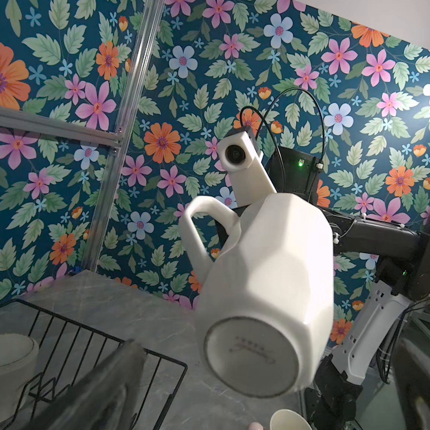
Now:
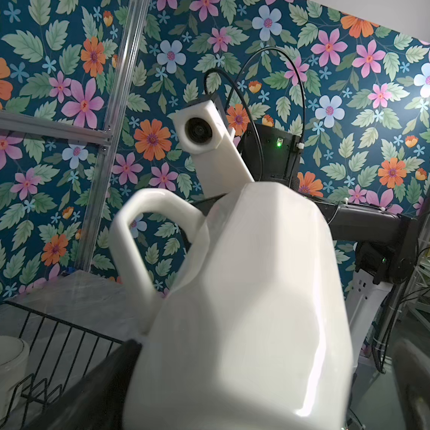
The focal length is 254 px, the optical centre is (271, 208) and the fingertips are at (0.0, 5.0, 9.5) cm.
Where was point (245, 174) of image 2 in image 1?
[270, 187]
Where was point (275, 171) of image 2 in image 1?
[297, 187]
